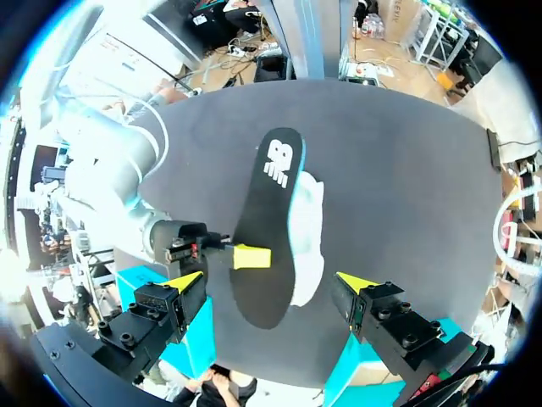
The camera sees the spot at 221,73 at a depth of 136.2 centimeters.
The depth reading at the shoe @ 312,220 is 30.8 centimeters.
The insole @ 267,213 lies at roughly 20.6 centimeters from the camera.
